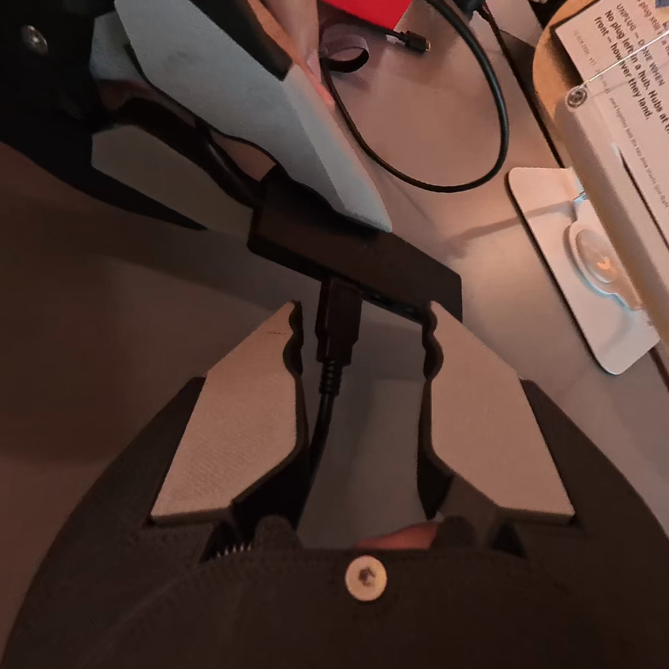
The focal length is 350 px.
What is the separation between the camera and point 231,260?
0.185 metres

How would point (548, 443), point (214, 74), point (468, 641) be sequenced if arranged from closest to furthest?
point (468, 641), point (548, 443), point (214, 74)

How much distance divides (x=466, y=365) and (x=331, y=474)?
102 mm

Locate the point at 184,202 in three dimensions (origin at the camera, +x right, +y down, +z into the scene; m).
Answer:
(-0.055, -0.049, 0.137)

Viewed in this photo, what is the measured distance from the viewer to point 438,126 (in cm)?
31.3

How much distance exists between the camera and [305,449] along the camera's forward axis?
0.078 metres

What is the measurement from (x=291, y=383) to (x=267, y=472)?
0.087ft

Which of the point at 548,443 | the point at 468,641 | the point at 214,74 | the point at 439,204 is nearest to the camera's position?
the point at 468,641

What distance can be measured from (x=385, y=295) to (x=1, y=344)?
0.461 ft

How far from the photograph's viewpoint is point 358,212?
5.22 inches

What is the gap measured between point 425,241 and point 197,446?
0.730 ft

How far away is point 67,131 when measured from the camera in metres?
0.122

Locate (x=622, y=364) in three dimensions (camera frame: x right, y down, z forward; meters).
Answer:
(0.280, 0.029, 0.315)

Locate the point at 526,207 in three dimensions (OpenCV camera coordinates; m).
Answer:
(0.191, -0.125, 0.329)

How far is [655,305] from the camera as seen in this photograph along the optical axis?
0.730 ft

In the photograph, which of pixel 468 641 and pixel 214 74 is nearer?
pixel 468 641

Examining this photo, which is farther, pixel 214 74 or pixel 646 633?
pixel 214 74

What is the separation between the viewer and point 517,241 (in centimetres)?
31.0

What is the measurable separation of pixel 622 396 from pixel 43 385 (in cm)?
41.0

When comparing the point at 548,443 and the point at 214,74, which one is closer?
the point at 548,443

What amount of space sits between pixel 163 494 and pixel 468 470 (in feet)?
0.188

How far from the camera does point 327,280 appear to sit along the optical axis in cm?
13.1

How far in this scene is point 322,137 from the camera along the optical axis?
114mm
